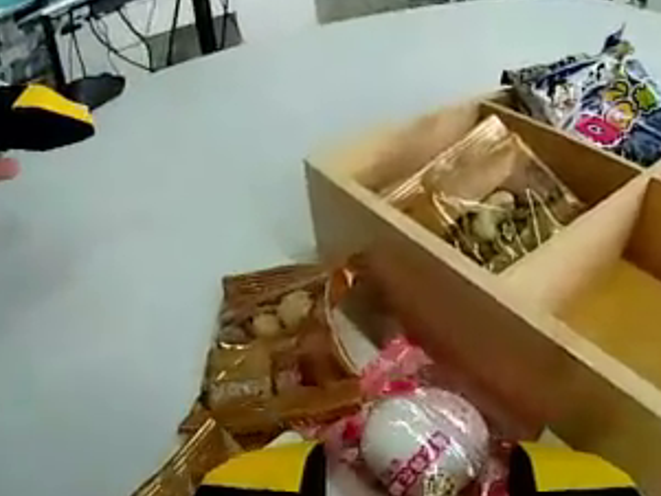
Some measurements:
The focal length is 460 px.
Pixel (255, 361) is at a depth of 15.0 cm.
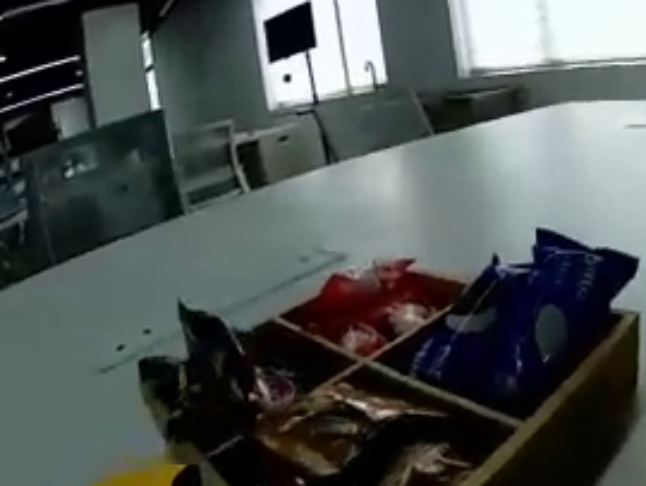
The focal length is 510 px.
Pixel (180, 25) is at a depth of 569.7 cm.
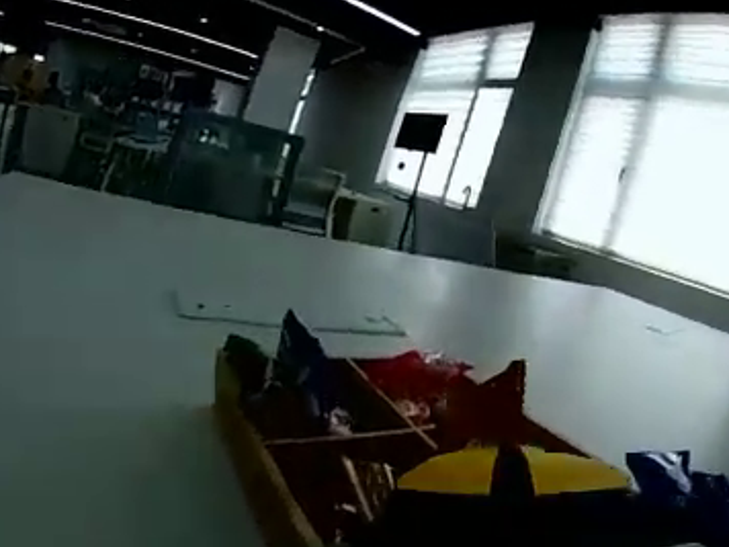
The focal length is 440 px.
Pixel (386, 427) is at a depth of 27.1 cm.
